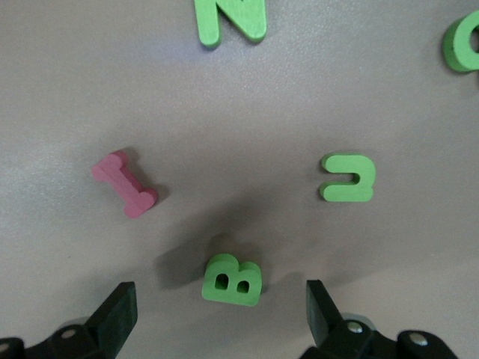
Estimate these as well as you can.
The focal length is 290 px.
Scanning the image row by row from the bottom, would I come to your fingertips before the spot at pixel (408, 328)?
No.
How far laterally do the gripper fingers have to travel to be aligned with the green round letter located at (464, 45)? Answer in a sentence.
The lateral shift required before the jaws line up with the green round letter located at (464, 45) is 10.6 cm right.
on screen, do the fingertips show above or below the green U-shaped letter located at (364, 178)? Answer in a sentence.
In the picture, the fingertips are below the green U-shaped letter located at (364, 178).
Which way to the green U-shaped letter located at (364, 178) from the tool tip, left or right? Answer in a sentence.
With respect to the fingers, the green U-shaped letter located at (364, 178) is located on the right.
